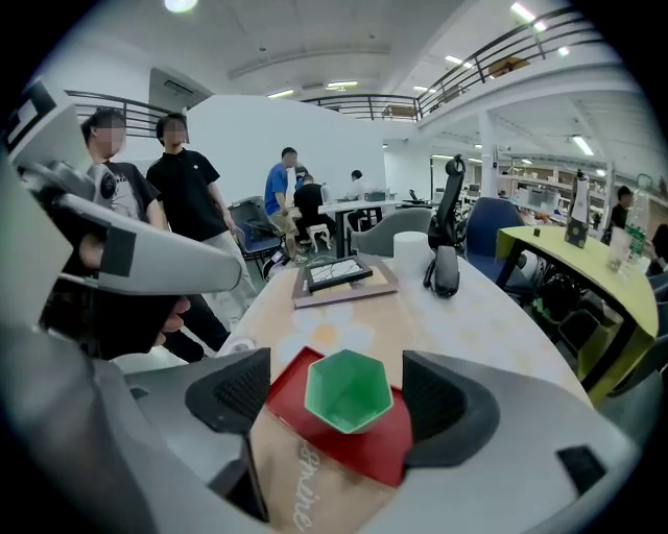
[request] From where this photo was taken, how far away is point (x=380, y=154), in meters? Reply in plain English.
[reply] Point (x=380, y=154) has a depth from the camera of 2.409m.
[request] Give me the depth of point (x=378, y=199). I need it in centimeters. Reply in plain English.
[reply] The camera sees point (x=378, y=199) at a depth of 132.5cm.
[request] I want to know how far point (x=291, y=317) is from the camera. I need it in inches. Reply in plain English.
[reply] The distance between the lens and point (x=291, y=317) is 12.4in.
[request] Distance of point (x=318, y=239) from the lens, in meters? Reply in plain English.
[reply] In camera coordinates, point (x=318, y=239) has a depth of 2.414m.
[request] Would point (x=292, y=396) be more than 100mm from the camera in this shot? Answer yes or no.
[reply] Yes
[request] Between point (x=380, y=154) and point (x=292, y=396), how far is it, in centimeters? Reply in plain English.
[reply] From point (x=292, y=396) to point (x=380, y=154) it is 332.7cm.
